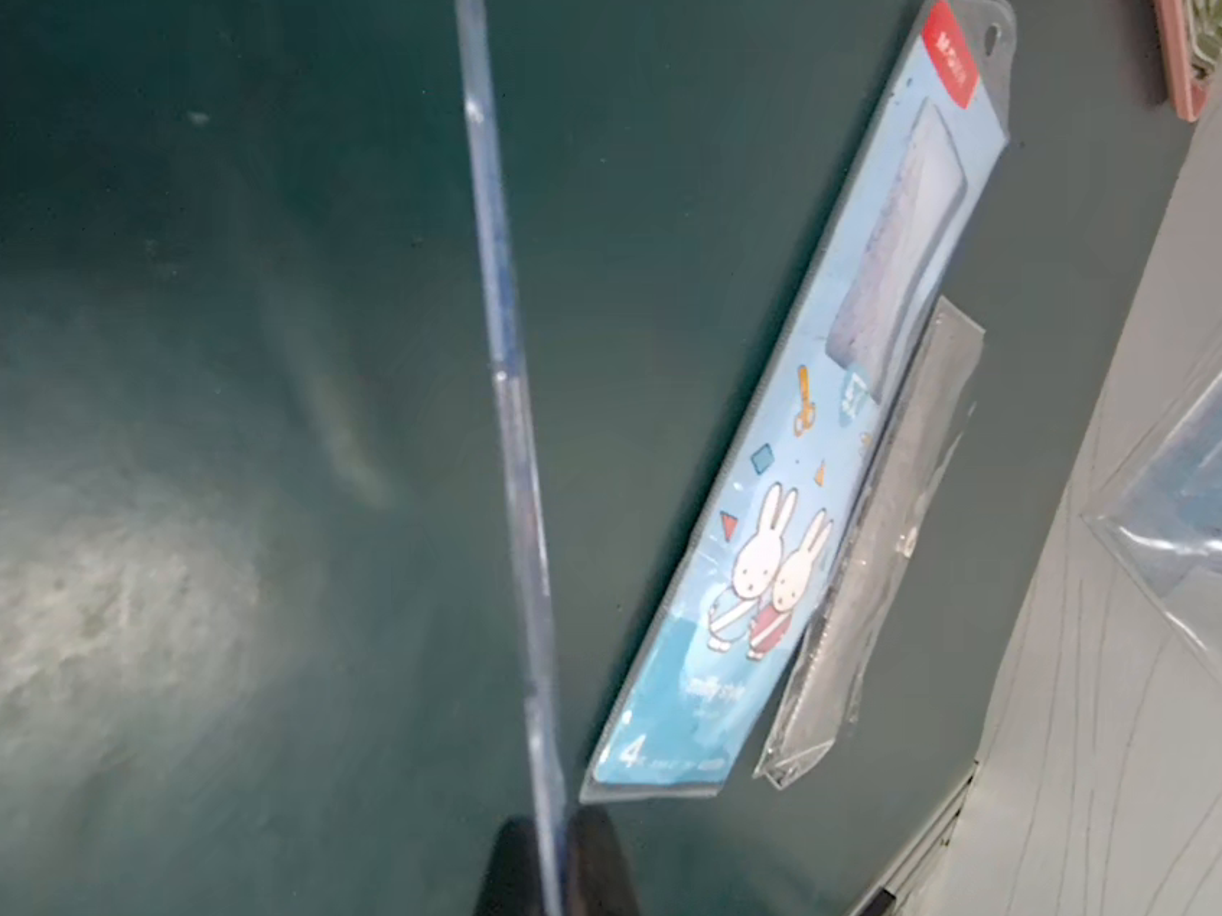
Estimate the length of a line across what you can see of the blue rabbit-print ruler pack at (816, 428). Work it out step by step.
True size: about 23.9 cm
Edges: (655, 794), (1003, 5)
Size in pixels = sqrt((1003 - 655)^2 + (794 - 5)^2) = 862 px
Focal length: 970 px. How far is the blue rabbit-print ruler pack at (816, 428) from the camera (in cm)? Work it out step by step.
Depth = focal length * true size / size in pixels = 970 * 23.9 / 862 = 26.9 cm
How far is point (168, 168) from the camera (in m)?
0.113
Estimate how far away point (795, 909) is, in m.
0.464
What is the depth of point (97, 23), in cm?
10.2
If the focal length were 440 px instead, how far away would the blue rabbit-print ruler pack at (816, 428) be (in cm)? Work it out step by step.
Depth = focal length * true size / size in pixels = 440 * 23.9 / 862 = 12.2 cm
